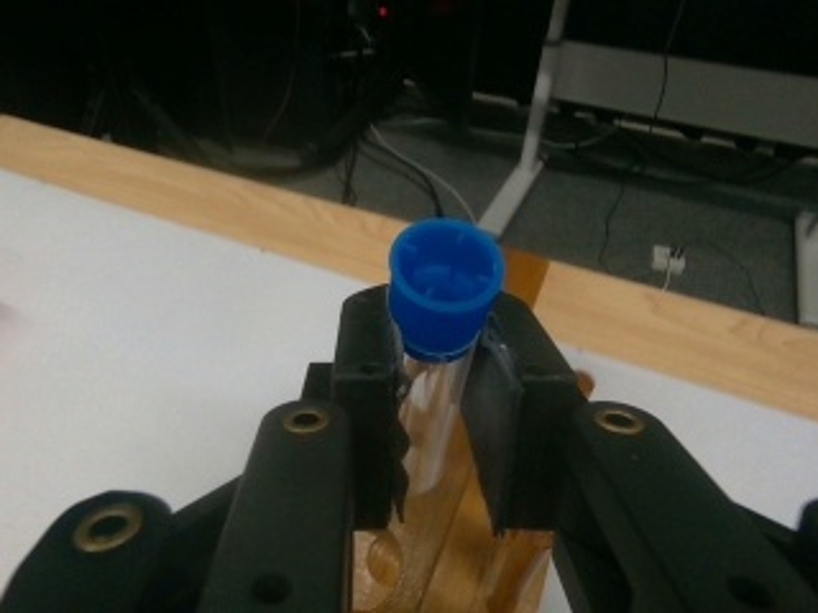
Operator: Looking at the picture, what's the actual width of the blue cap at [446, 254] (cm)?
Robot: about 1.4 cm
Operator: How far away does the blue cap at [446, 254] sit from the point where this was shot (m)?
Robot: about 0.070 m
